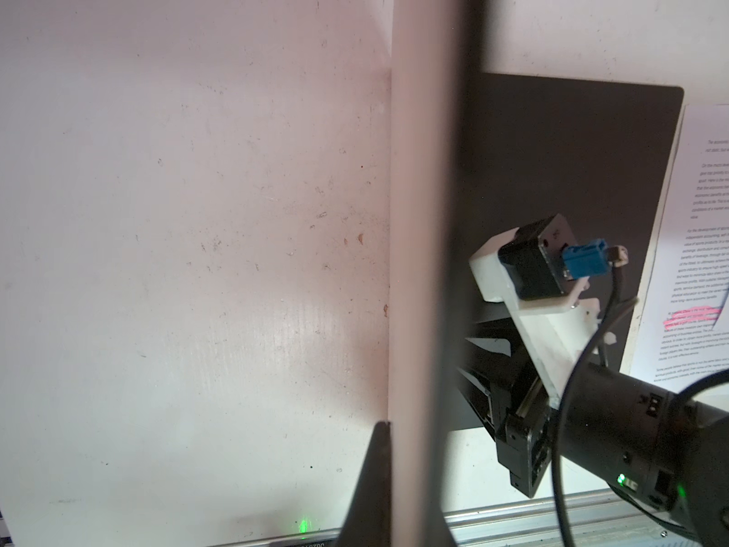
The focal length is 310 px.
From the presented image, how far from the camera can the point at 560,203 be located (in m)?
0.255

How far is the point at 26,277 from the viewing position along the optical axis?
0.234m

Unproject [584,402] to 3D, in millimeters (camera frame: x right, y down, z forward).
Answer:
(122, 67, 161)

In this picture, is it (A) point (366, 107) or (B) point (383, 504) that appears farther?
(A) point (366, 107)

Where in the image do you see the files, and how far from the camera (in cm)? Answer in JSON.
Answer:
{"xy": [723, 227], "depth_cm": 27.9}

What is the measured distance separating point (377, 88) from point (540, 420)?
0.748ft

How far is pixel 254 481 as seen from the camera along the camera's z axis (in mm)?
303

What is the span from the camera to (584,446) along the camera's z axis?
0.160 metres

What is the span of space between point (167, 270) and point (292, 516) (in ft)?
0.844

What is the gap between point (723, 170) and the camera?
262 millimetres

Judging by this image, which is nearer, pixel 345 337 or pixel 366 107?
pixel 366 107

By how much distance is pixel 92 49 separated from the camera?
200 millimetres

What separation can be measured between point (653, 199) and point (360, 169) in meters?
0.271

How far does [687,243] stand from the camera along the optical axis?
0.918ft

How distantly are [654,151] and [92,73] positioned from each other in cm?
43.1

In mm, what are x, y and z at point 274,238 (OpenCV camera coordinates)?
(-69, -25, 241)

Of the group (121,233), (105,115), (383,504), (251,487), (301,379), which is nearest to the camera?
(383,504)

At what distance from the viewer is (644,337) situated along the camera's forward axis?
305 mm
